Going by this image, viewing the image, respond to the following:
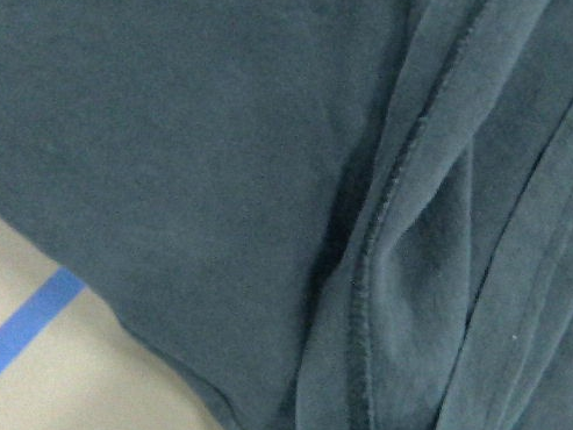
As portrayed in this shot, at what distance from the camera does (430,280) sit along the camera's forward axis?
0.160m

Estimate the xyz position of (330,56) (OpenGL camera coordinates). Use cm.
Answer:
(1.5, 5.3, -18.1)

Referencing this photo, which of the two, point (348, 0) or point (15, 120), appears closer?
point (15, 120)

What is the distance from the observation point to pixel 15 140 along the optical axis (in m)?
0.163

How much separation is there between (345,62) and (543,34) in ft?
0.252

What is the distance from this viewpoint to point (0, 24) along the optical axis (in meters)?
0.169

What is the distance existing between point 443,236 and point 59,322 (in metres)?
0.123

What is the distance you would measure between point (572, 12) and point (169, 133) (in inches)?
6.06

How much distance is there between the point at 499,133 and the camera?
7.34 inches

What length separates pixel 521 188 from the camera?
0.183 m

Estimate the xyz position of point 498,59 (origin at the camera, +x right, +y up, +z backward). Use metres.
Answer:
(0.066, 0.048, -0.166)

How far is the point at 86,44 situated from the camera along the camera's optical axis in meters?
0.172

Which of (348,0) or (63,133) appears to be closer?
(63,133)

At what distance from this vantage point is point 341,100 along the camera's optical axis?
17.8 cm

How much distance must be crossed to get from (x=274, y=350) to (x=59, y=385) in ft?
0.222

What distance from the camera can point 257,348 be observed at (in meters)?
0.161

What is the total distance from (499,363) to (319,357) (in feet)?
0.192

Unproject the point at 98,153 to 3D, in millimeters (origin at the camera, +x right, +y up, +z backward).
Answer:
(-56, 18, -165)

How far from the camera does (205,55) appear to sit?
6.89 inches
